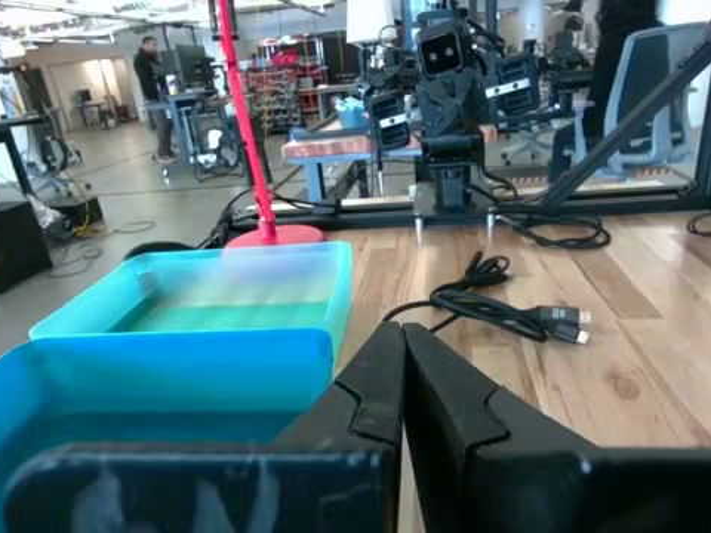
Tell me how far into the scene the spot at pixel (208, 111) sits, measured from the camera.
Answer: 569.5 centimetres
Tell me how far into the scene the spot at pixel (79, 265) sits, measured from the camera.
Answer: 354.3 centimetres
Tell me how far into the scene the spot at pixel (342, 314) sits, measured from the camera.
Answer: 46.3 centimetres
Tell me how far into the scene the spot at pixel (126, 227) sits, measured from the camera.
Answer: 430.8 centimetres
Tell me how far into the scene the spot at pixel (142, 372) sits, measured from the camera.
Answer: 38.0 centimetres
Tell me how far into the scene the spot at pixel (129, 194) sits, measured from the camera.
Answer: 525.6 centimetres
